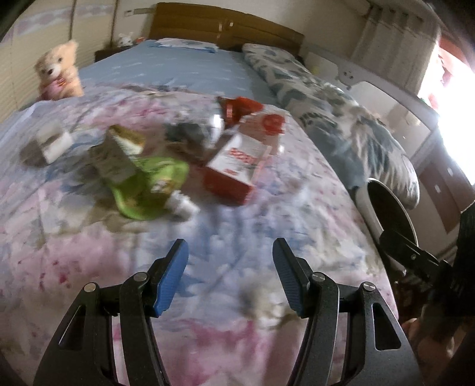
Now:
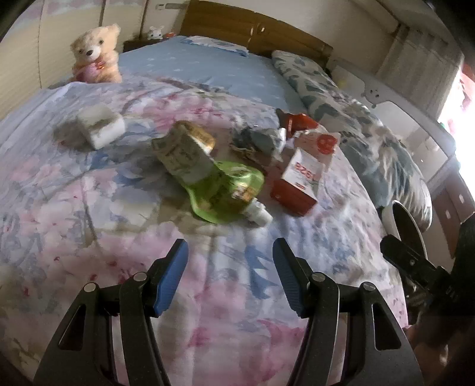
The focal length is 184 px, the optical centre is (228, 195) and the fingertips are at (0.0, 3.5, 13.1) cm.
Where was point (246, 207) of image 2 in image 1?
[166, 200]
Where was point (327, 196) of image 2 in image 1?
[278, 180]
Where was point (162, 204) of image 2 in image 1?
[96, 206]
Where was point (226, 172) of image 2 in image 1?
[145, 168]
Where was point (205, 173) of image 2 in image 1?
[131, 172]
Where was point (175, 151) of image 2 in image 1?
[109, 155]
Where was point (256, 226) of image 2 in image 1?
[181, 219]
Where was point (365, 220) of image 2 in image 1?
[330, 203]
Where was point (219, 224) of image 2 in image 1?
[145, 221]
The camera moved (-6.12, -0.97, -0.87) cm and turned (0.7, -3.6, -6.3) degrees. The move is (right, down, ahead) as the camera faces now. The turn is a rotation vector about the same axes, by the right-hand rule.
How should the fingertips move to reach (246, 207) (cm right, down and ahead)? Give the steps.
In image 1: (166, 200)
Lens distortion: small
With the camera's turn undone = (166, 200) rotated by (-0.7, 3.6, 6.3) degrees = (178, 196)
Parallax in x = 178 - 246 = -68 px
Pixels from centre = 178 - 228 = -50 px
Depth = (focal length * move right - pixels from centre * move ahead) / parallax = (184 * (-6.12) - (-50) * (-0.87)) / (-68) = (-1126.08 - 43.5) / (-68) = -1169.58 / (-68) = 17.2 cm
Right of the camera = (x - centre x) * depth / focal length = (246 - 228) * 17.2 / 184 = 1.7 cm
Down from the camera = (y - centre y) * depth / focal length = (207 - 195) * 17.2 / 184 = 1.1 cm
Offset = (right, down, depth) - fingertips = (1.7, 1.1, 17.2) - (0.0, 3.5, 13.1) = (1.7, -2.4, 4.1) cm
If I closed now, would that point be between the fingertips? no
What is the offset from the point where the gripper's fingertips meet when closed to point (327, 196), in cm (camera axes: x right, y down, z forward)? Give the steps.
In image 1: (278, 180)
Lens distortion: too large to triangulate
Depth ≈ 23.7 cm
Right of the camera ≈ 14.1 cm
Down from the camera ≈ 0.2 cm
Offset = (right, down, depth) - fingertips = (14.1, 0.2, 23.7) - (0.0, 3.5, 13.1) = (14.1, -3.3, 10.6) cm
If I closed now, would that point be between the fingertips? no
